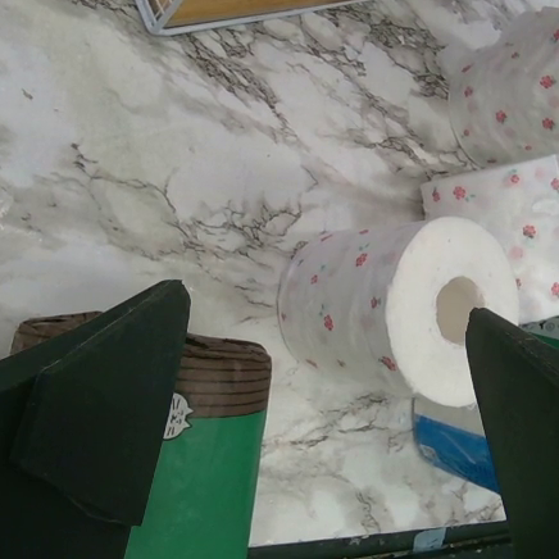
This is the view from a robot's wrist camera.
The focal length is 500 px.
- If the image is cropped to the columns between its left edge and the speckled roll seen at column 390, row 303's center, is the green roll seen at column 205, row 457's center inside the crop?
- Yes.
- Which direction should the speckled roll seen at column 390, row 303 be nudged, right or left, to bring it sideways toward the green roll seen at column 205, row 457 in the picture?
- Left.
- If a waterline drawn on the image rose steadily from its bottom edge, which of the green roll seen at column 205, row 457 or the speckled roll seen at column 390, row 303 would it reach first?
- The green roll.
